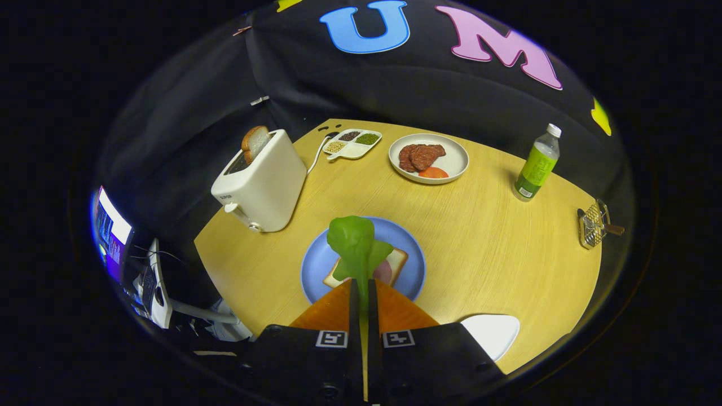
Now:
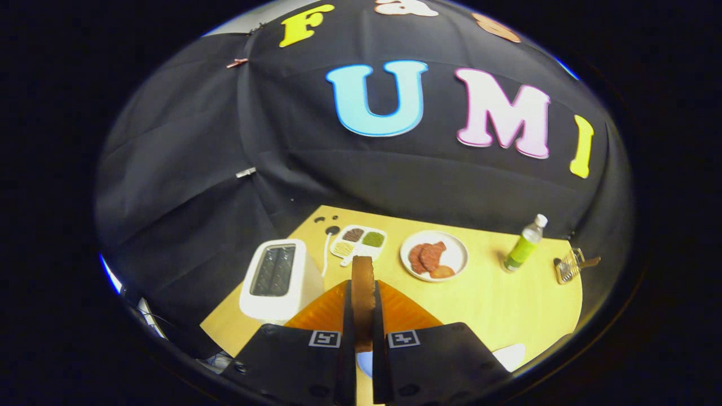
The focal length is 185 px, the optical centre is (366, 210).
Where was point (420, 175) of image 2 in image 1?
[419, 83]
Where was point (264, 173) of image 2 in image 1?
[277, 99]
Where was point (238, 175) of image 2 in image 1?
[252, 103]
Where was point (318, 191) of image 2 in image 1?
[327, 107]
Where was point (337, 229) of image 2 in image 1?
[336, 133]
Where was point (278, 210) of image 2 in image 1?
[292, 129]
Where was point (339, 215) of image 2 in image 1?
[343, 124]
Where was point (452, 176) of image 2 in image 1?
[453, 85]
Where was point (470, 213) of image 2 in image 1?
[479, 127]
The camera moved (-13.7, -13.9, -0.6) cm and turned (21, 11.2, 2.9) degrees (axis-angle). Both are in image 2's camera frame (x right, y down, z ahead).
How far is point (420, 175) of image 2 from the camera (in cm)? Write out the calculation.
Same point in image 1: (419, 83)
Lens distortion: too large to triangulate
Depth ≈ 59.7 cm
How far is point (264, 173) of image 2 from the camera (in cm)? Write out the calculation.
Same point in image 1: (277, 99)
Lens distortion: too large to triangulate
Depth ≈ 81.1 cm
